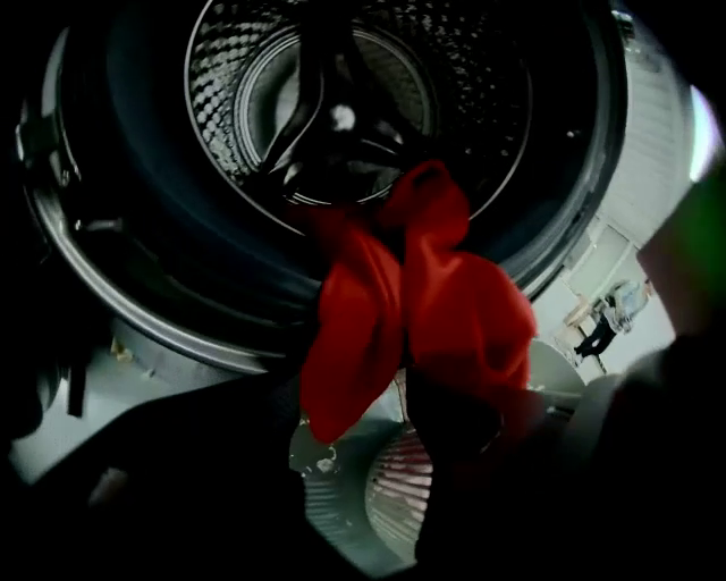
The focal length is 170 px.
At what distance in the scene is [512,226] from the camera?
146mm

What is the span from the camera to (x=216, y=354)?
4.27 inches

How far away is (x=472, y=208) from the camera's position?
19.6 cm
